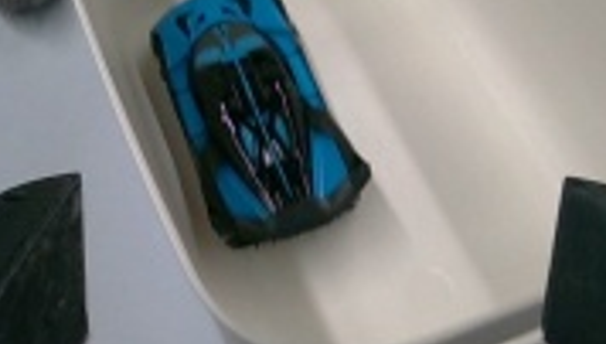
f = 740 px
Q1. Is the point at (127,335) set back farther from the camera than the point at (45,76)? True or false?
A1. False.

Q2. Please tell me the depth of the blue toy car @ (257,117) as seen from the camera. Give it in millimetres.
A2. 319 mm.

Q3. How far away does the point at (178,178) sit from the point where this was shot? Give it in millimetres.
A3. 340 mm.

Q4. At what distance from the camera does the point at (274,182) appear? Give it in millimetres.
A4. 306 mm.

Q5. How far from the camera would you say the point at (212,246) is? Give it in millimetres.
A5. 328 mm.

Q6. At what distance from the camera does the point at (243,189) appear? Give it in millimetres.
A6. 308 mm.

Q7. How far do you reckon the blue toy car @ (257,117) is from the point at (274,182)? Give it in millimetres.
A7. 32 mm.

